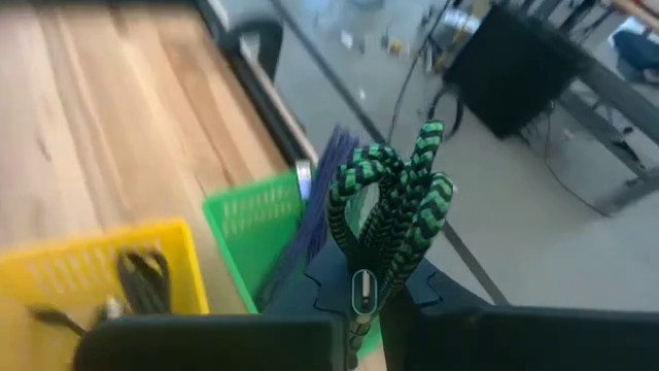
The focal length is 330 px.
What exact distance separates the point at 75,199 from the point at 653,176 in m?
2.65

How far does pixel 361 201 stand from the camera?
0.713 feet

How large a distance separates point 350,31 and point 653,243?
234.7cm

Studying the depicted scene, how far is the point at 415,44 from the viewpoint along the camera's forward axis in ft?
8.21

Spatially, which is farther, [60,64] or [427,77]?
[427,77]

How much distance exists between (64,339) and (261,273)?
0.14 meters

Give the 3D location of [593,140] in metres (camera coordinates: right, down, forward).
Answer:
(2.026, -0.355, 2.508)

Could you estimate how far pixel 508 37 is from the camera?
6.103 ft

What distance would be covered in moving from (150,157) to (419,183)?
31.4 cm

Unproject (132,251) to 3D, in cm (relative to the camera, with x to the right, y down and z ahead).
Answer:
(-13.2, 4.4, 22.6)

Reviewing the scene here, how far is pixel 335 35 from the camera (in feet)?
7.33

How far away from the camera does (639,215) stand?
7.046 ft

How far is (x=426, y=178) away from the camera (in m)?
0.07

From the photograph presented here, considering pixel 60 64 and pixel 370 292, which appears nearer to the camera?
pixel 370 292

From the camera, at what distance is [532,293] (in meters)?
1.51

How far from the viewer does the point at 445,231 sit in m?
1.54

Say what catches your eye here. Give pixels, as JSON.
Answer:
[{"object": "green-and-black braided cable", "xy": [396, 210]}]

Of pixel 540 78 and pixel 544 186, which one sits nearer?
pixel 540 78
